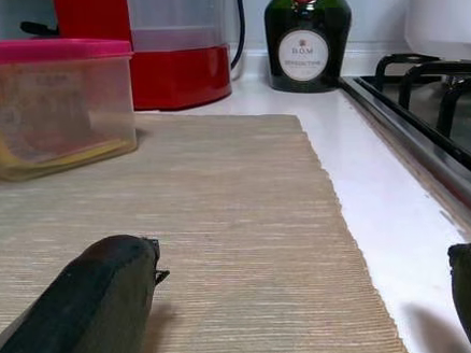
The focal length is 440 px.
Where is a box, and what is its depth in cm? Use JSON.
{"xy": [42, 107], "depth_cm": 23.0}
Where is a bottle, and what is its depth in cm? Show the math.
Pixel: (304, 26)
Endpoints: (265, 24), (351, 24)
Apparent size = 351 - 265 = 86 px
Actual size ≈ 9.7 cm
Depth = focal length · actual size / apparent size = 440 · 9.7 / 86 = 49.6 cm
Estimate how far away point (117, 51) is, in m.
0.252
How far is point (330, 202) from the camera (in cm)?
19.7
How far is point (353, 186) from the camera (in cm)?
22.5
